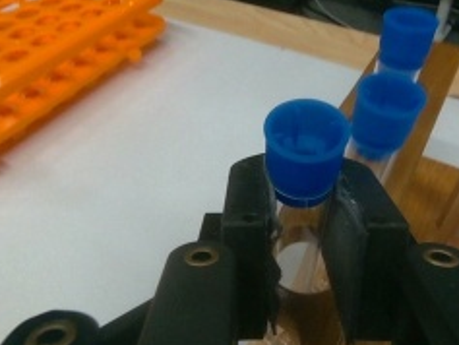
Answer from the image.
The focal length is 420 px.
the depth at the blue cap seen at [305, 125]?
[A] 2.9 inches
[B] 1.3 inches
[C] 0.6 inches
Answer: A
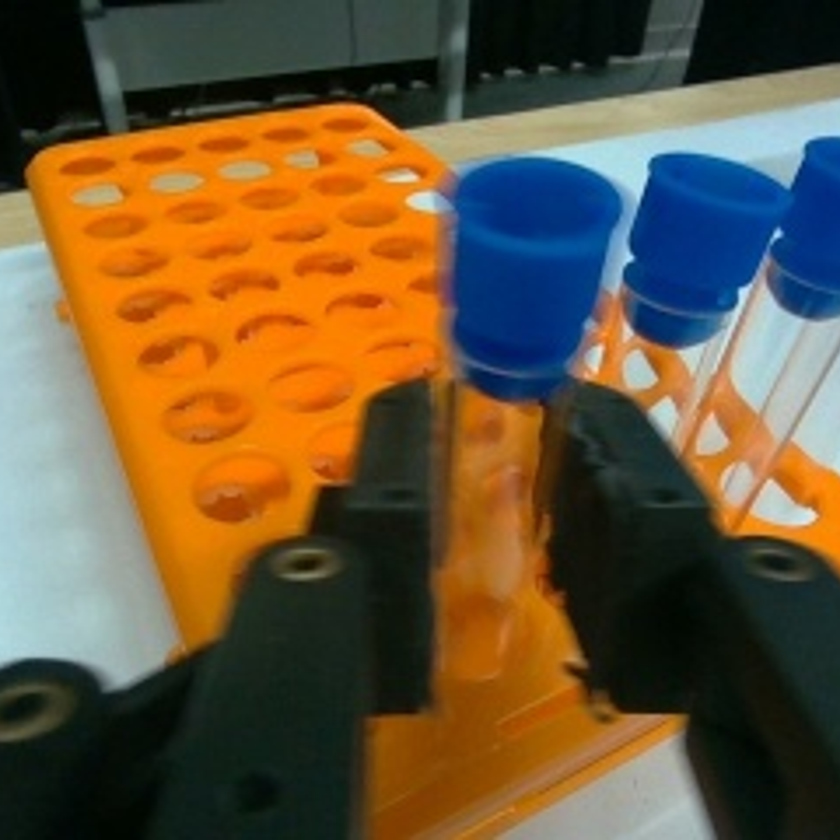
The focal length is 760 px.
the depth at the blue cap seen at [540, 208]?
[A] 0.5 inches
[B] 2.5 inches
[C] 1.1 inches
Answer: B
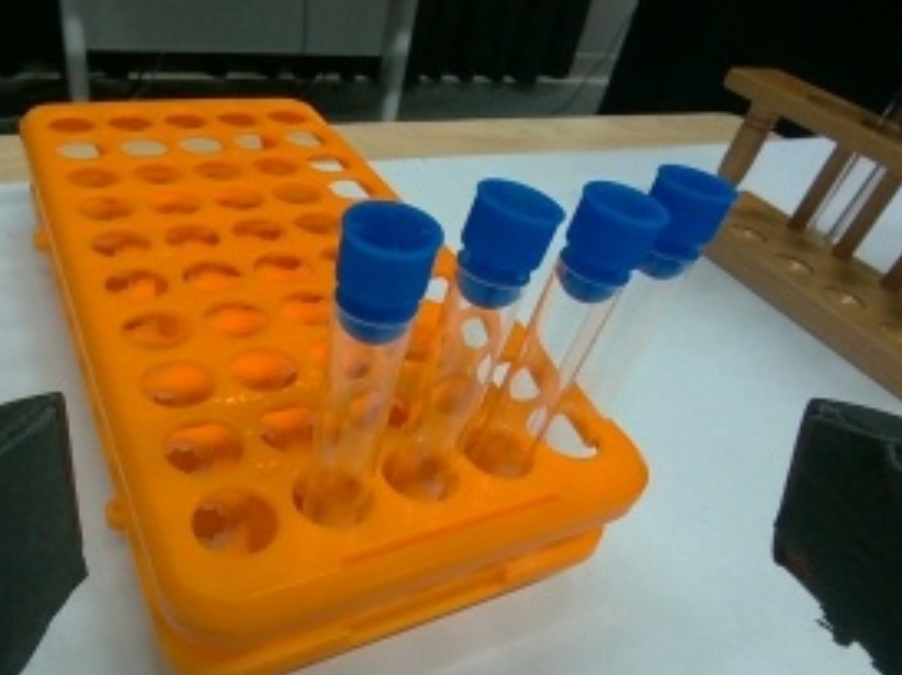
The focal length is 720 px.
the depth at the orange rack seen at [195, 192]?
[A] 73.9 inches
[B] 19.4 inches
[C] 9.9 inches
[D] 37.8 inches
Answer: C
